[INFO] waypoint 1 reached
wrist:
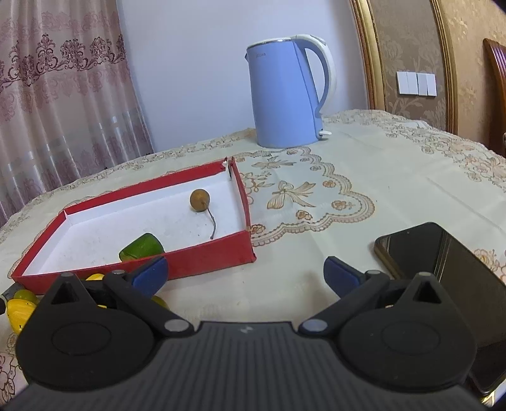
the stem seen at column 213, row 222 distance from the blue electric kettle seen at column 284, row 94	11.9 inches.
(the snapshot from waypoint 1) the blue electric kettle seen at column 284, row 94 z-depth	16.7 inches.
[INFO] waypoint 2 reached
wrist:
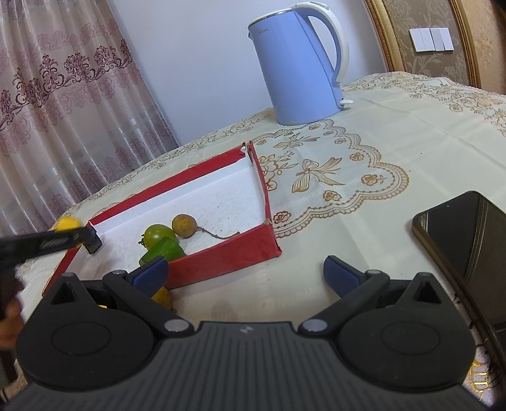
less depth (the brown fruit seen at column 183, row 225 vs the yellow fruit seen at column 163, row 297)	The yellow fruit.
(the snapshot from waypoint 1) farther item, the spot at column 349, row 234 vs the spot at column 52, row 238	The spot at column 52, row 238.
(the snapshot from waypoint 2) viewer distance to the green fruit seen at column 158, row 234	9.0 inches.
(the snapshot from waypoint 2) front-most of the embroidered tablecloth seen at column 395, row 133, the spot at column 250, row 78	The embroidered tablecloth seen at column 395, row 133.
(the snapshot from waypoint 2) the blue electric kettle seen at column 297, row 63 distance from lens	14.5 inches.
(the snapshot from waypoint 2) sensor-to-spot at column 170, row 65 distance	43.3 inches.
